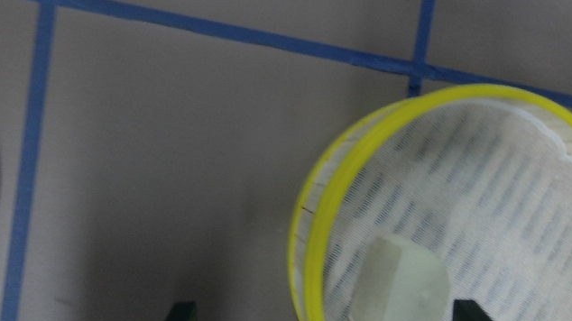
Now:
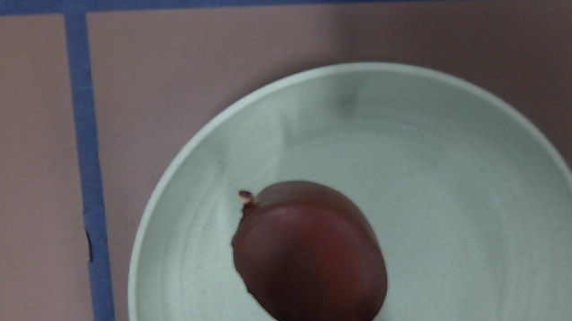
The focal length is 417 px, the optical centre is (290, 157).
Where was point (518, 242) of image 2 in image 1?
out of view
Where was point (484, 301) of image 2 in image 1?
out of view
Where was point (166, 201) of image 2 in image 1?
out of view
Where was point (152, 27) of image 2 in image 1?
out of view
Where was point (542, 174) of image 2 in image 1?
out of view
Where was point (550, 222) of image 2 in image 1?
out of view
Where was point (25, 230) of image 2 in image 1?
out of view
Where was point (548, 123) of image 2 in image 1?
out of view
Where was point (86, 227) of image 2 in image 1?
out of view
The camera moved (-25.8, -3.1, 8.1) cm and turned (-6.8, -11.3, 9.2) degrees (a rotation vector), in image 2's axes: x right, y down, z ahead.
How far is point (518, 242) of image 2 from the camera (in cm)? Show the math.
Same point in image 1: out of view, so can't triangulate
Estimated depth ~ 19.0 cm
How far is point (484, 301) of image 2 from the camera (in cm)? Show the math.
Same point in image 1: out of view, so can't triangulate
Estimated depth ~ 19.8 cm
